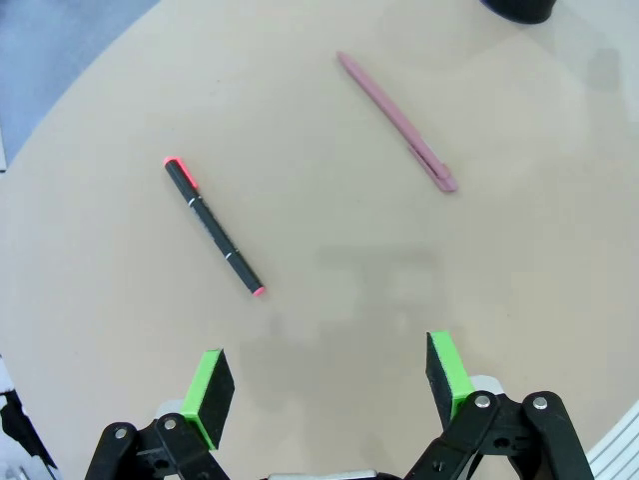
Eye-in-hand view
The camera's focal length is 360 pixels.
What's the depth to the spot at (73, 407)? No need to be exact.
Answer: 28 centimeters
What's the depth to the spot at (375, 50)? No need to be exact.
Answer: 26 centimeters
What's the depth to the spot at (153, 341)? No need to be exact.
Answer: 27 centimeters
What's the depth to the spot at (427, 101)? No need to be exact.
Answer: 25 centimeters
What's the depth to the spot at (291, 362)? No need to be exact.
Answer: 25 centimeters
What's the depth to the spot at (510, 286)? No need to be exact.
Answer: 23 centimeters
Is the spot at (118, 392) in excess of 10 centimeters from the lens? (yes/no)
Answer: yes
